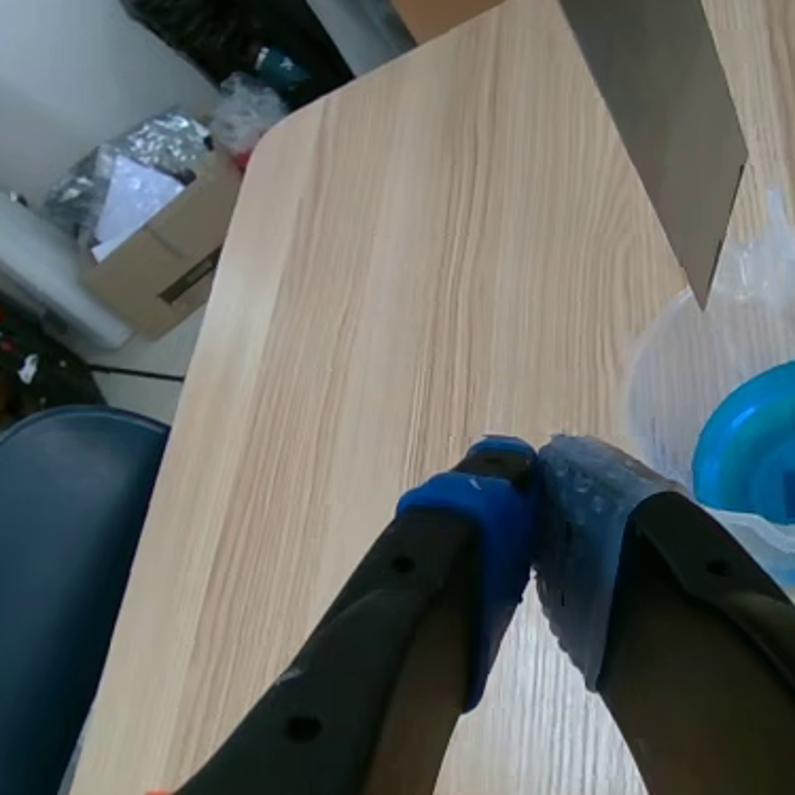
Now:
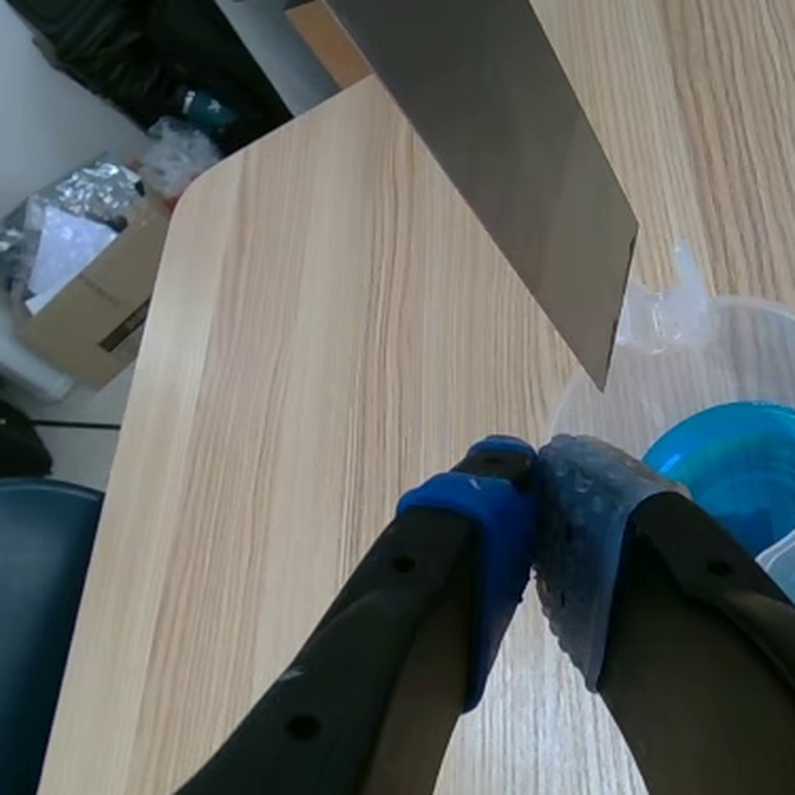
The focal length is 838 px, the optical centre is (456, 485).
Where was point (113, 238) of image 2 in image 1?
[179, 191]
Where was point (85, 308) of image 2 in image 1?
[149, 259]
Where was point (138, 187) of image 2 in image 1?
[207, 141]
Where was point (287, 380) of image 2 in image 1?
[356, 324]
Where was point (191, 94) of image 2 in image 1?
[265, 50]
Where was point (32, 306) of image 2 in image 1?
[98, 254]
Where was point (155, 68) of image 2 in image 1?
[232, 22]
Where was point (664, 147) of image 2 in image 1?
[755, 107]
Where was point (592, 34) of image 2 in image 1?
out of view
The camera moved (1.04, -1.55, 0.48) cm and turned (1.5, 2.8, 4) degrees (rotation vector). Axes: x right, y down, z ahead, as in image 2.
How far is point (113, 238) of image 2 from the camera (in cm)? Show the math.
In image 1: (179, 191)
Lens distortion: small
Corrected for the turn = (179, 191) rotated by (-1.5, -2.8, -4) degrees = (116, 232)
Disparity in y = 232 − 238 = -6 px, too small to triangulate
Depth ≈ 197.0 cm
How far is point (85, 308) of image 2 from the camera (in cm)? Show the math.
In image 1: (149, 259)
Lens distortion: small
Corrected for the turn = (149, 259) rotated by (-1.5, -2.8, -4) degrees = (89, 302)
Disparity in y = 302 − 308 = -6 px, too small to triangulate
Depth ≈ 202.1 cm
